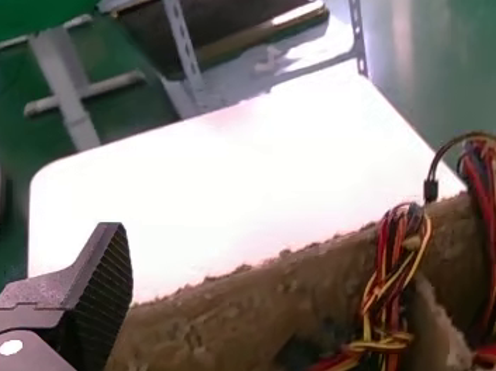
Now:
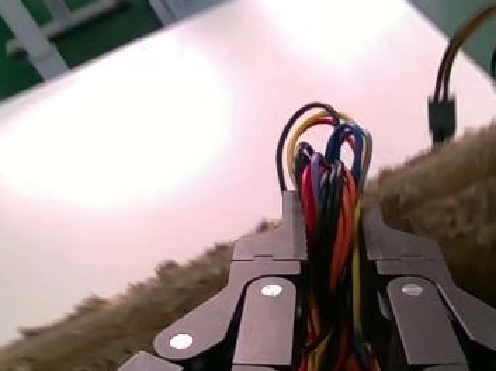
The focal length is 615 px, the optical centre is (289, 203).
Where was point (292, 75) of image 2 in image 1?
[307, 160]
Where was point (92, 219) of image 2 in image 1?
[142, 256]
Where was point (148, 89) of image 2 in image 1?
[189, 159]
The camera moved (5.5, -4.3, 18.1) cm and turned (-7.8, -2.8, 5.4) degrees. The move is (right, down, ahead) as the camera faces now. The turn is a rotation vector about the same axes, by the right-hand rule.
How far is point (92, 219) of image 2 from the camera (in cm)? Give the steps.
Same point in image 1: (142, 256)
Lens distortion: small
With the camera's turn undone = (142, 256) rotated by (7.8, 2.8, -5.4) degrees = (176, 184)
Shift in x = 176 - 92 = 84 px
Pixels from centre = 176 - 289 = -113 px
Depth = (focal length * move right - pixels from centre * move ahead) / shift = (615 * 5.5 - (-113) * 18.1) / 84 = (3382.5 - (-2045.3)) / 84 = 5427.8 / 84 = 64.6 cm
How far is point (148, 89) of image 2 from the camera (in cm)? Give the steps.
Same point in image 1: (189, 159)
Lens distortion: small
With the camera's turn undone = (189, 159) rotated by (7.8, 2.8, -5.4) degrees = (210, 83)
Shift in x = 210 - 148 = 62 px
Pixels from centre = 210 - 289 = -79 px
Depth = (focal length * move right - pixels from centre * move ahead) / shift = (615 * 5.5 - (-79) * 18.1) / 62 = (3382.5 - (-1429.9)) / 62 = 4812.4 / 62 = 77.6 cm
